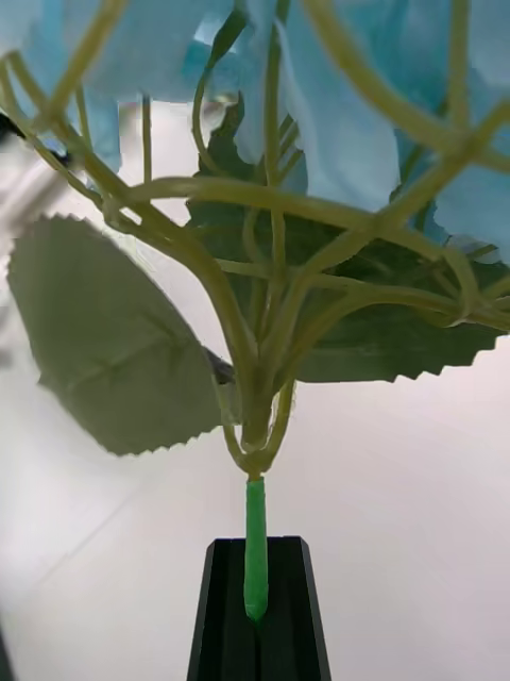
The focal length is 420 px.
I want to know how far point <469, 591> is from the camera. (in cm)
~31.6 cm.
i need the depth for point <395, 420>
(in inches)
~14.7 in.
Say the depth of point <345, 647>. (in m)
~0.333 m.
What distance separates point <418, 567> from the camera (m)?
~0.333 m.
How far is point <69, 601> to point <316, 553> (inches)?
~10.6 in.
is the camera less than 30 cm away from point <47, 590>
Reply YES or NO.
NO.
